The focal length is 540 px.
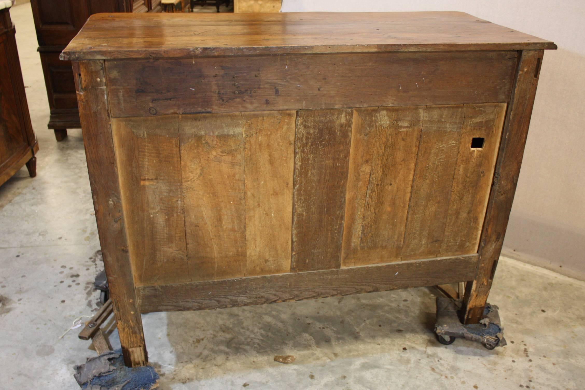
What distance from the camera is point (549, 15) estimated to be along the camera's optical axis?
2.11 meters

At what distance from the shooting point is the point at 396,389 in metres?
1.81

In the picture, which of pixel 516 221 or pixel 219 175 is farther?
pixel 516 221

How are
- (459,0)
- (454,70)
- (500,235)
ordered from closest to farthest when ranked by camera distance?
(454,70), (500,235), (459,0)

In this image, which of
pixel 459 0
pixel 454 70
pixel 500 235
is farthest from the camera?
pixel 459 0

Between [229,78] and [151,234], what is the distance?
549 mm

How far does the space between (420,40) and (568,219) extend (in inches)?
48.4

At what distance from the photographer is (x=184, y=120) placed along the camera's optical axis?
5.12ft

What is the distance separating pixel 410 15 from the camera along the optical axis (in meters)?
2.05

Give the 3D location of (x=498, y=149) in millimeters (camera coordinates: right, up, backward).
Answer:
(683, 152, -1794)

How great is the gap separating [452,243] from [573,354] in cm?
61

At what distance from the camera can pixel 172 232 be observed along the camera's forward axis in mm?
1703

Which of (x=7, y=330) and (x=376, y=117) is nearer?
(x=376, y=117)

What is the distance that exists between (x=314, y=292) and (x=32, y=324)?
42.9 inches

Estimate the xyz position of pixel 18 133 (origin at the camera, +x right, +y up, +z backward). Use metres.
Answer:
(-1.50, 0.34, -2.95)

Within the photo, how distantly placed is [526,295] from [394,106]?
1.15m

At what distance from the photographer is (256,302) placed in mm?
1867

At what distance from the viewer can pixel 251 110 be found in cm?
157

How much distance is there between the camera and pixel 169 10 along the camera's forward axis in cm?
543

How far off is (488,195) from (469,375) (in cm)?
62

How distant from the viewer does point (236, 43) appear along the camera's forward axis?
4.94 ft

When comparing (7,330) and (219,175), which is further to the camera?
(7,330)

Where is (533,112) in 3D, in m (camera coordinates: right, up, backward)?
(1.00, 0.34, -2.25)
